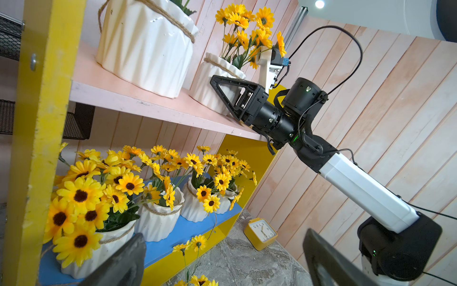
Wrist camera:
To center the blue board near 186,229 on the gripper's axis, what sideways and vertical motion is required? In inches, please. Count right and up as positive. (-3.5, -9.8)
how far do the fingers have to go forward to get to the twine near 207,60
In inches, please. 8.5
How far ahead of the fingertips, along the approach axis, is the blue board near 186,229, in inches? 7.6
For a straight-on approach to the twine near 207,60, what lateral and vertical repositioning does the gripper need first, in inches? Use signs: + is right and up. (-1.1, 3.5)
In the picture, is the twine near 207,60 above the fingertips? yes
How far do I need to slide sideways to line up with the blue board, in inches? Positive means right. -3.5
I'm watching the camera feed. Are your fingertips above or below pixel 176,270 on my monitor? above
